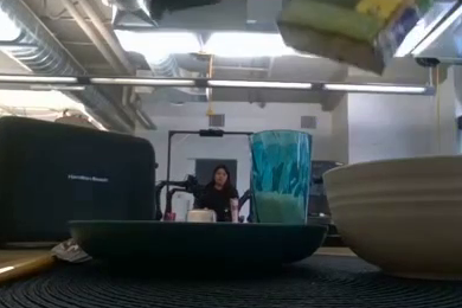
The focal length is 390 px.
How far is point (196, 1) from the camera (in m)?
0.55
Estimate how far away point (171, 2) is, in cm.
54.6
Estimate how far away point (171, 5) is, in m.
0.55
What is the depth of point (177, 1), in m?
0.55
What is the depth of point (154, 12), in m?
0.57
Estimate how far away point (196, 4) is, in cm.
55.8
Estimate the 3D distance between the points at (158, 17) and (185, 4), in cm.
5.3
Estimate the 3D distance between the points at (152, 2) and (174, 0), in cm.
3.9
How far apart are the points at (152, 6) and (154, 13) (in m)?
0.01
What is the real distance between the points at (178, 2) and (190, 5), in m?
0.02
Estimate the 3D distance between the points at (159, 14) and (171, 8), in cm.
2.6
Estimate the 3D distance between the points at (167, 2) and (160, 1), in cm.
1.0
